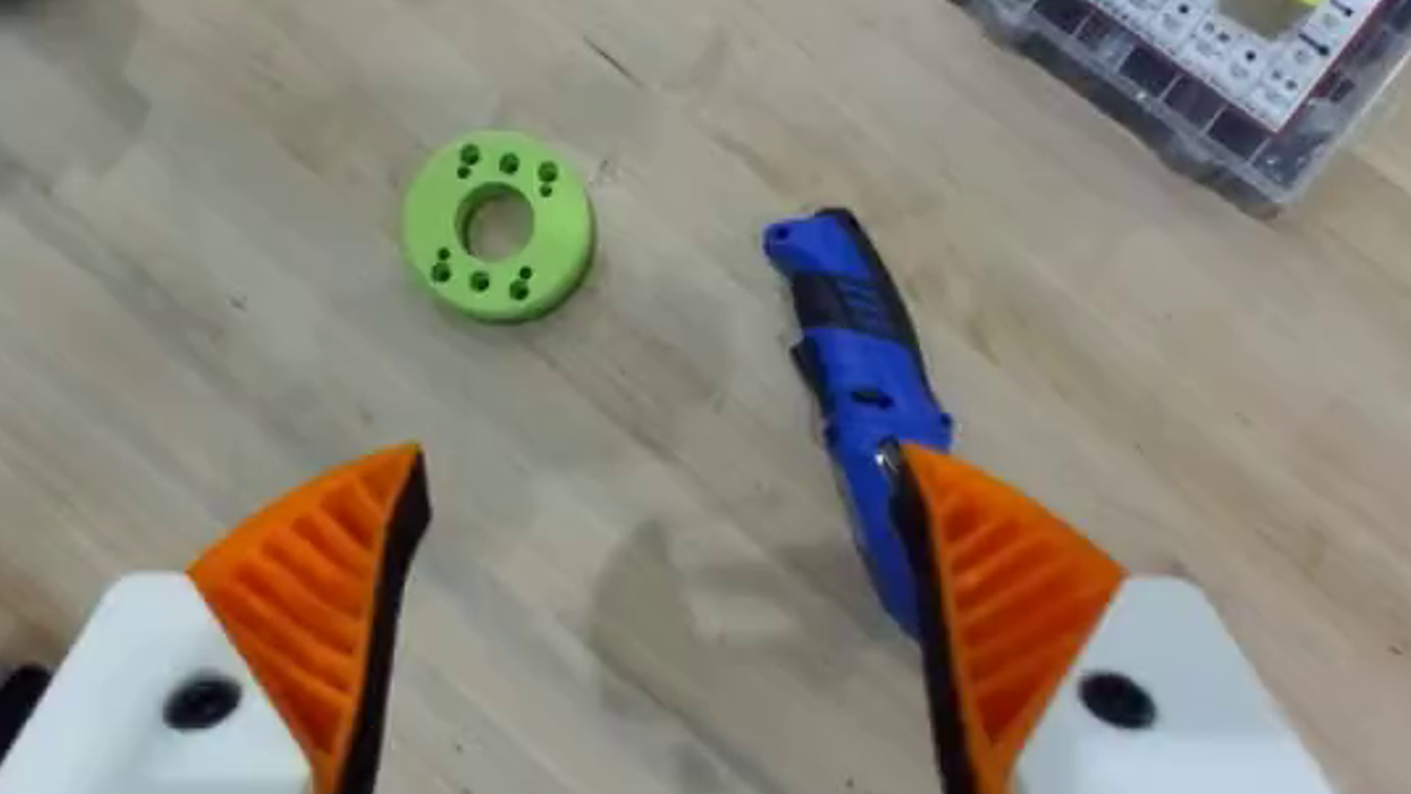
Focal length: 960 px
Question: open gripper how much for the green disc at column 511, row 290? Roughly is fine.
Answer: around 9 cm

